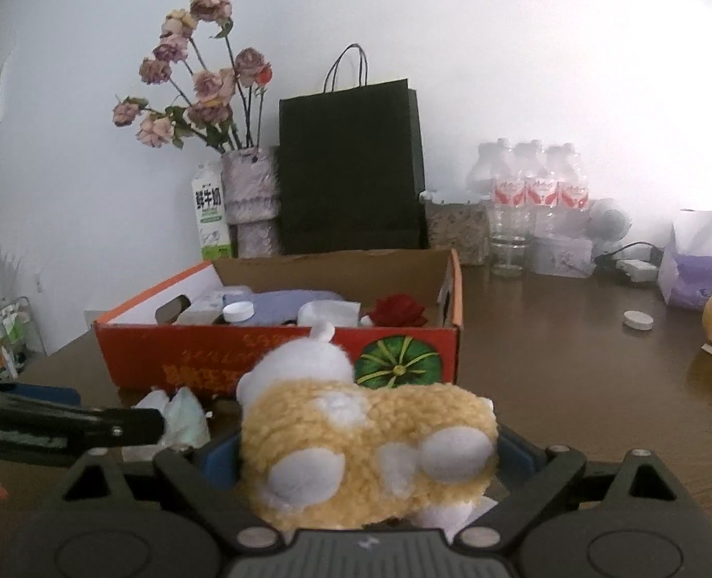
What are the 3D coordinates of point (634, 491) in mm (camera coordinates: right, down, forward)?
(67, 46, 63)

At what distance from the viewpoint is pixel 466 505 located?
4.04 inches

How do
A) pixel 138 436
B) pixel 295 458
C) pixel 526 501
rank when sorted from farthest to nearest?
pixel 138 436
pixel 295 458
pixel 526 501

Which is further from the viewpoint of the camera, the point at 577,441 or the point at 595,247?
the point at 595,247

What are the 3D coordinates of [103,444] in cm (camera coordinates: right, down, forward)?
(-10.9, 6.2, 12.5)

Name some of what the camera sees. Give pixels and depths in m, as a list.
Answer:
- table (574, 376): 0.283 m

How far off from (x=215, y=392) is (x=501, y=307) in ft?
1.12

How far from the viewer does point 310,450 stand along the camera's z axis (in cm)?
9.8

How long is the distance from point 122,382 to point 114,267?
3.068 ft

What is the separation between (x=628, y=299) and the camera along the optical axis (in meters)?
0.44

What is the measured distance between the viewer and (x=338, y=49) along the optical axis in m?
0.68

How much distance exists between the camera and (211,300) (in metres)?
0.42

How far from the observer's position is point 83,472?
63 millimetres

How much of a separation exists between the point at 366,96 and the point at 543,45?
368 mm

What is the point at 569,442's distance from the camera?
210 mm

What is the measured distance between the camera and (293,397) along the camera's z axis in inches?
4.46

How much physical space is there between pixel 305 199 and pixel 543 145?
1.484 ft

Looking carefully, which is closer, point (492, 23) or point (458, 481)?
point (458, 481)
